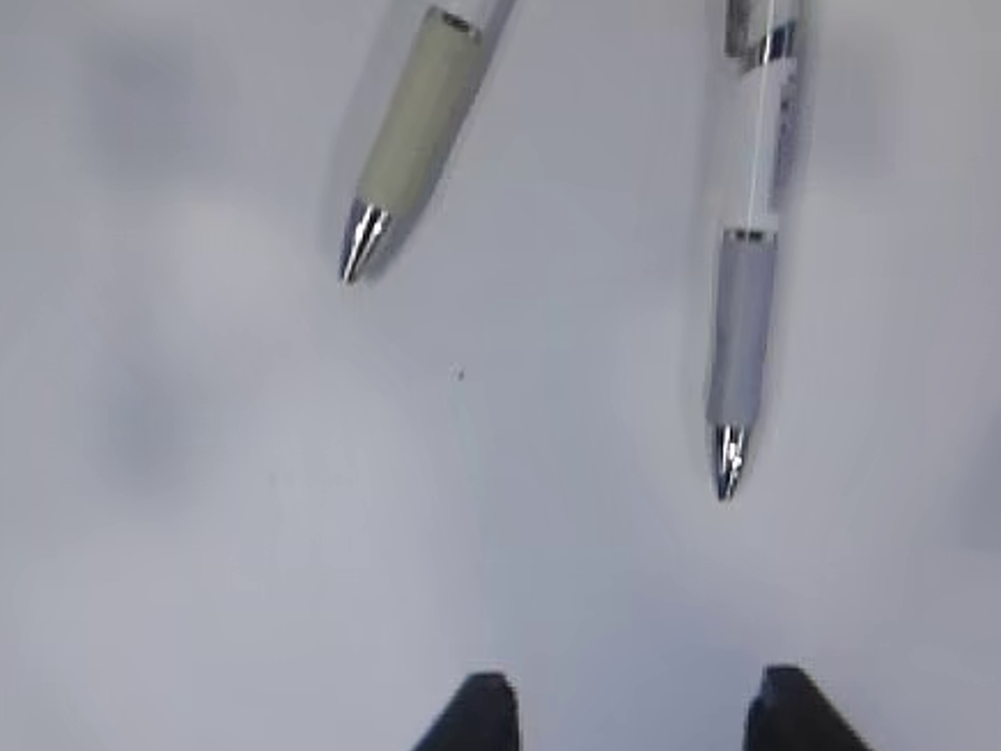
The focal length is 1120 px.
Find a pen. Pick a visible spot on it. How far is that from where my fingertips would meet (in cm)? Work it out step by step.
Where the fingertips would meet: pixel (625, 703), depth ~ 12.1 cm
Pen: pixel (444, 67), depth ~ 22.5 cm
Forward = object depth - fingertip depth = 22.5 - 12.1 = 10.4 cm
Right of the fingertips ~ -3.7 cm
Down from the fingertips ~ -10.5 cm
Total distance = sqrt(forward**2 + right**2 + down**2) = sqrt(10.4**2 + (-3.7)**2 + (-10.5)**2) = 15.2 cm
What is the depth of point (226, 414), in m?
0.242
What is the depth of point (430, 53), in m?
0.224
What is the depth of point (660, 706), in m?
0.254
